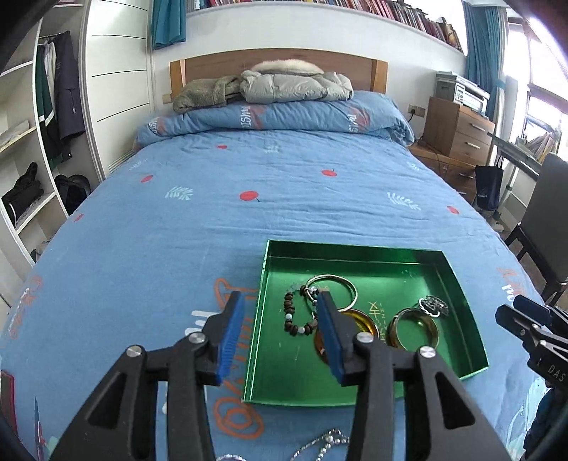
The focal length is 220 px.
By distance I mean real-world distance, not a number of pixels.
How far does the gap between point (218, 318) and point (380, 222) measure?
1.356 feet

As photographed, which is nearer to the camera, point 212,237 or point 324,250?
point 324,250

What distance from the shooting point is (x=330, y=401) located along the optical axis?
177 millimetres

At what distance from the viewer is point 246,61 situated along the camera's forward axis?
3.658 ft

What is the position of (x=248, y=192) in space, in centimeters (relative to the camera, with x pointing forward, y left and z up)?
(49.6, 7.7, 10.9)

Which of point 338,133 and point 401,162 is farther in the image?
point 338,133

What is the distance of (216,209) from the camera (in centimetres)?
44.1

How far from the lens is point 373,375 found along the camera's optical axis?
0.179 feet

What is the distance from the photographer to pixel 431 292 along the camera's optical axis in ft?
0.92

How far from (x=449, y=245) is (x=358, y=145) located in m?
0.65

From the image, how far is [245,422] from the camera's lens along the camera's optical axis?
0.518 ft

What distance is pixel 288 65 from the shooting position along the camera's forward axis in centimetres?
92.7

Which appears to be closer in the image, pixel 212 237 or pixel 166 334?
pixel 166 334

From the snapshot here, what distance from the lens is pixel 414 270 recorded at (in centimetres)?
31.4

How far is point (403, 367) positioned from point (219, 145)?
0.90 m

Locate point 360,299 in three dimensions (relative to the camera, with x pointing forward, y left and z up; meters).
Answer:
(0.278, -0.108, -0.083)

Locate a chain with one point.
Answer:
(320, 443)

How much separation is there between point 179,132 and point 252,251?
98.5 centimetres
